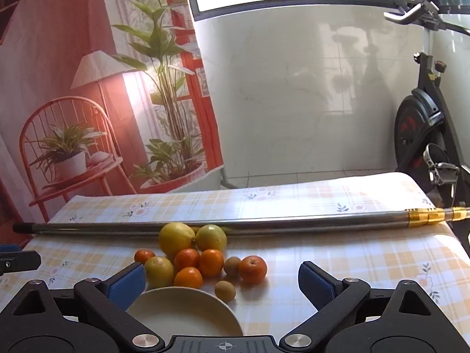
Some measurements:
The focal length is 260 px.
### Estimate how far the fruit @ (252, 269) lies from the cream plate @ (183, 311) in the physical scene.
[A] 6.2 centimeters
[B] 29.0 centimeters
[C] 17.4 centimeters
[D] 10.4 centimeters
D

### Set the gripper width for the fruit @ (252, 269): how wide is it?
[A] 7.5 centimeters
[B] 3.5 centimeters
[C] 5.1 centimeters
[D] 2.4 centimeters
B

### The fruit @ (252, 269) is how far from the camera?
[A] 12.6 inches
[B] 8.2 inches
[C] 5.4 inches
A

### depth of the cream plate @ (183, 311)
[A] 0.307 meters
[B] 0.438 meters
A

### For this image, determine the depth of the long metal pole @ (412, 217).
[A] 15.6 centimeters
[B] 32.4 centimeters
B

